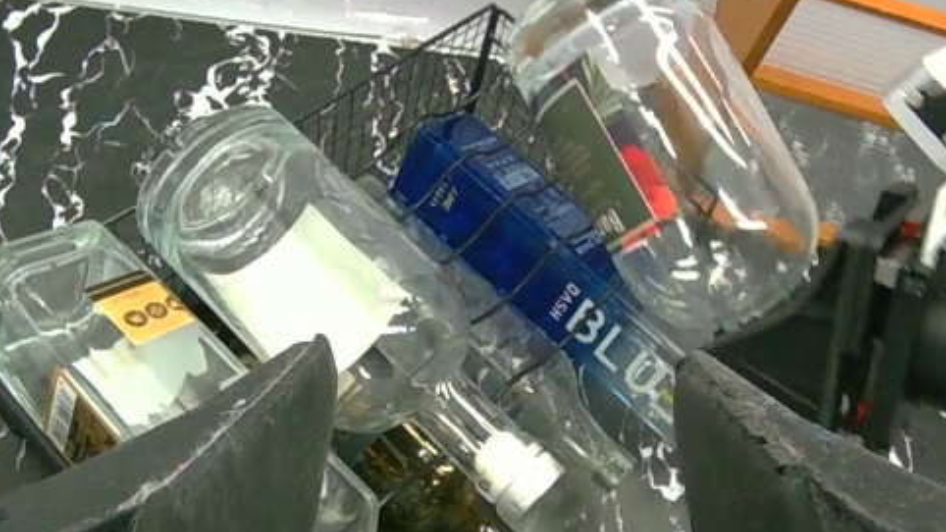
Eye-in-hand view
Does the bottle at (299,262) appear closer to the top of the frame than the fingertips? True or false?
True.
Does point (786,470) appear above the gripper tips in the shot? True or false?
False.
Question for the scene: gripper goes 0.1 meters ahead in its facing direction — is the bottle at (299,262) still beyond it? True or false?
true
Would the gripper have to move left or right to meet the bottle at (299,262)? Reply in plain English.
I'd say left.
